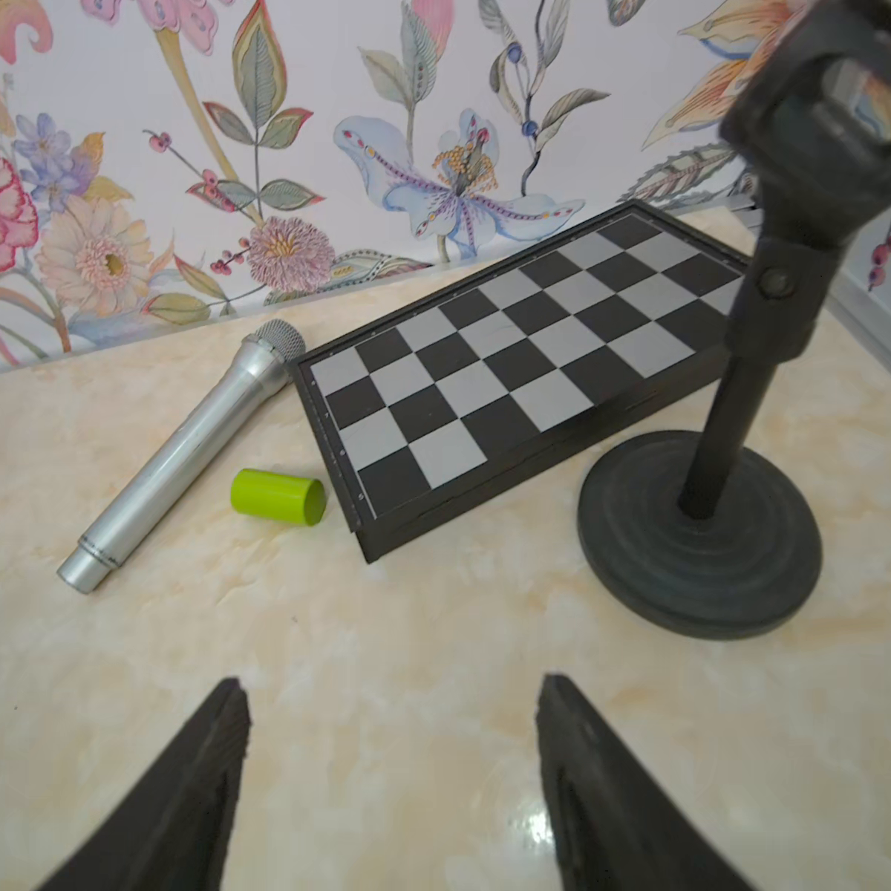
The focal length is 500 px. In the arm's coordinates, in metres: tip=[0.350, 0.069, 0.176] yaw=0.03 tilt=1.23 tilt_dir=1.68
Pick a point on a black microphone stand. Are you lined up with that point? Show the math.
Black microphone stand: pixel (733, 400)
Spot straight below the gripper: (483, 836)
Offset right in the image ≈ 0.126 m
Offset up in the image ≈ 0.120 m
Image right, in the arm's axes = (cos(yaw), sin(yaw)) = (cos(0.03), sin(0.03)) = (1.000, 0.030)
Image up, in the arm's axes = (-sin(yaw), cos(yaw)) = (-0.030, 1.000)
Move = offset right * image right + offset up * image up = 0.126 * (1.000, 0.030) + 0.120 * (-0.030, 1.000) = (0.122, 0.124) m
Goal = tip + move = (0.350, 0.069) + (0.122, 0.124) = (0.472, 0.193) m
Length of the move = sqrt(0.122^2 + 0.124^2) = 0.174 m
Lined up (within 0.02 m)? 0.174 >= 0.02, so no
